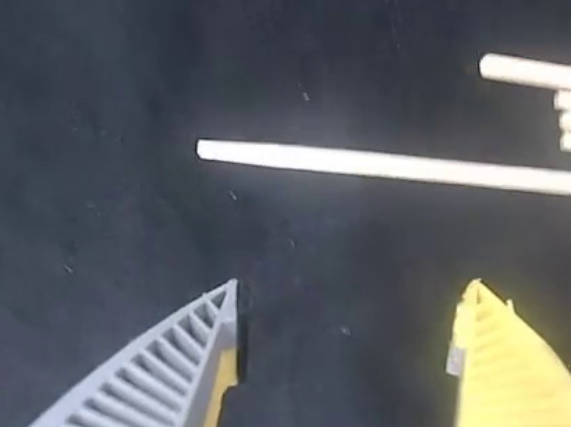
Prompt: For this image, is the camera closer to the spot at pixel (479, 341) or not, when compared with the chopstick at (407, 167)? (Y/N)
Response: Y

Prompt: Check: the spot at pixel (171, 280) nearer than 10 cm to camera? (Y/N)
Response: N

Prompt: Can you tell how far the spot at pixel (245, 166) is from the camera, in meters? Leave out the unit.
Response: 0.185

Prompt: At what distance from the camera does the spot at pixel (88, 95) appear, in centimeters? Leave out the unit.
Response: 18.6

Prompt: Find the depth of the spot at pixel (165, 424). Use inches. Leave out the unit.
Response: 3.5

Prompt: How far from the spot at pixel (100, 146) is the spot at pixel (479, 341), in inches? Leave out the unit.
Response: 5.0

